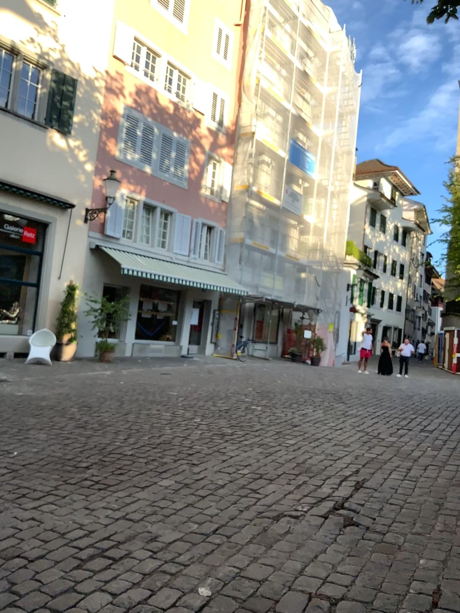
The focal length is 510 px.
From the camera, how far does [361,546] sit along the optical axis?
2.93 meters

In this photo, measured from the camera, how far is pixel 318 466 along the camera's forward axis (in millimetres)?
4512

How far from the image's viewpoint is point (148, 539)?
2.95 meters

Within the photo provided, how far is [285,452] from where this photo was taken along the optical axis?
4965mm

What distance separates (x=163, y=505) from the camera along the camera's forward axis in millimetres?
3494

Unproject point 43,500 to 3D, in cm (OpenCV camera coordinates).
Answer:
(-127, 137, 350)

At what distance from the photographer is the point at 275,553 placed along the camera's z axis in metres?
2.81

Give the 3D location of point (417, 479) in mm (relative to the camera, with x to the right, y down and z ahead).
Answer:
(1546, 1476, 4227)

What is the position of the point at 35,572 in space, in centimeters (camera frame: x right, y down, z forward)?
(-96, 135, 254)

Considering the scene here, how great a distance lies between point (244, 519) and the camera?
10.7 ft

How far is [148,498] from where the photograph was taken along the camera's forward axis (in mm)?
3629

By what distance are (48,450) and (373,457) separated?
3.07 meters

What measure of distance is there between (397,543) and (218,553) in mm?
1056

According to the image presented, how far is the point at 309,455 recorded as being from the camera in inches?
193
